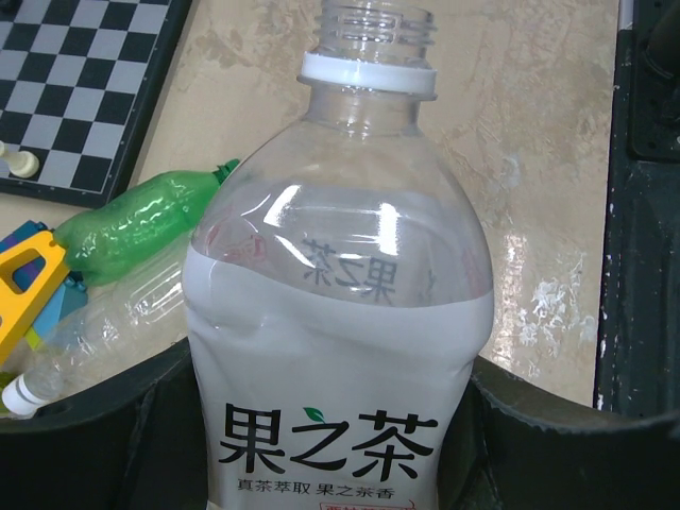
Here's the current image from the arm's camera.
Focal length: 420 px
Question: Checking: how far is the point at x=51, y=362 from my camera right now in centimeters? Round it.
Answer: ~32 centimetres

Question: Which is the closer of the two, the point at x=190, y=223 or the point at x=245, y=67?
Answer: the point at x=190, y=223

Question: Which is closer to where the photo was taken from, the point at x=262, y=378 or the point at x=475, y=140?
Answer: the point at x=262, y=378

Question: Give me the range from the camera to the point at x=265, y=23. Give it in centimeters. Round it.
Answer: ~43 centimetres

